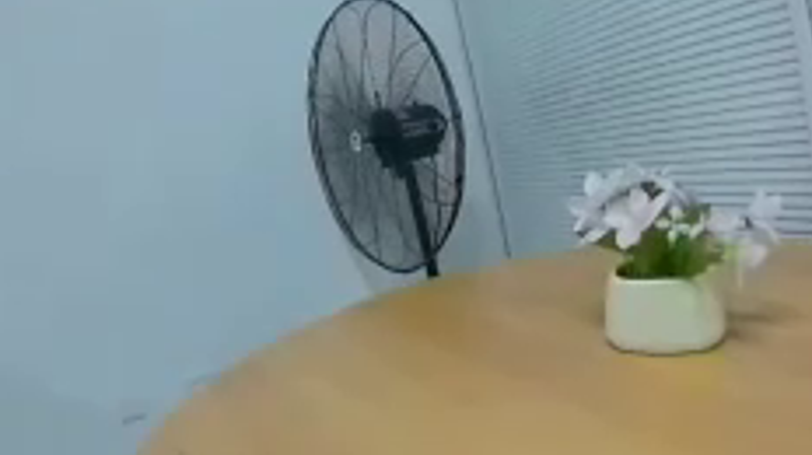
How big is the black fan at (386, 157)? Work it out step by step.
Actual size ≈ 76.3 cm
Endpoints: (386, 1), (386, 267)
Size in pixels = 267 − 1 = 266 px
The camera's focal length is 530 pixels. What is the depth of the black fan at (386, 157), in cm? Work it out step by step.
Distance = focal length × actual size ÷ size in pixels = 530 × 76.3 ÷ 266 = 152.0 cm
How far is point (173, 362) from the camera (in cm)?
163.6
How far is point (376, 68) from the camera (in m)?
1.442
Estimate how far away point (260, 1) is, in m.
1.634
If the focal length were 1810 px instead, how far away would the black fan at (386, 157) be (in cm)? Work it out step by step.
Distance = focal length × actual size ÷ size in pixels = 1810 × 76.3 ÷ 266 = 519.2 cm
